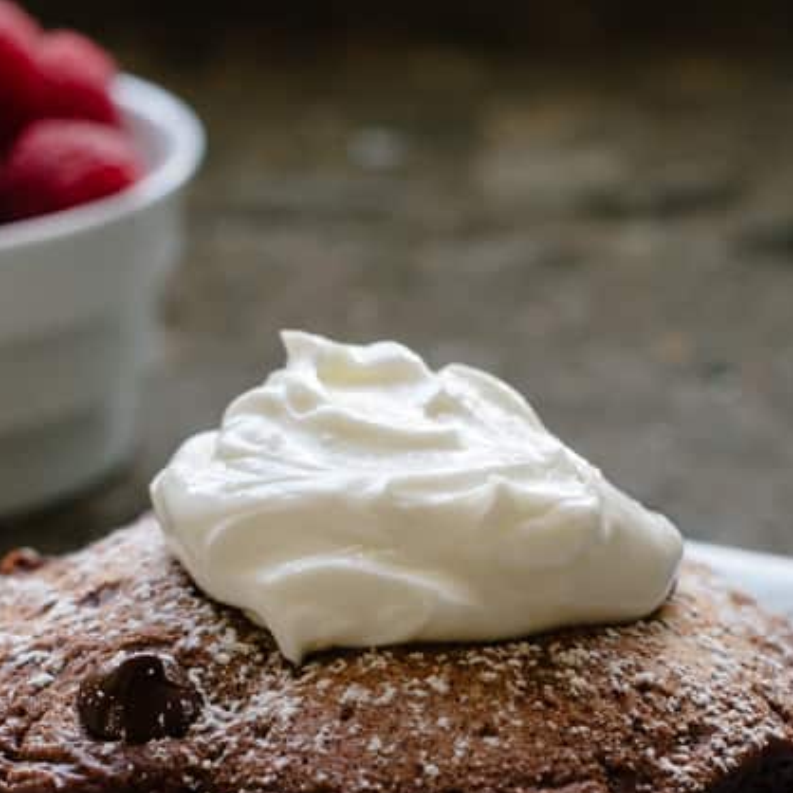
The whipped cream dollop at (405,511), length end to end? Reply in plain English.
Around 57 mm, longest side.
